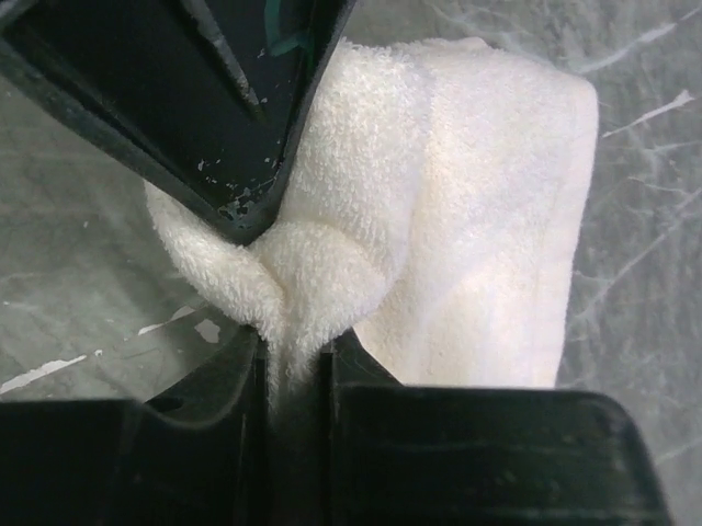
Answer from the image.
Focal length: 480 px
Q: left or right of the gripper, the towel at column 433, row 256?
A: Right.
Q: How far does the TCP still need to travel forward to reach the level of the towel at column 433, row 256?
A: ~2.2 cm.
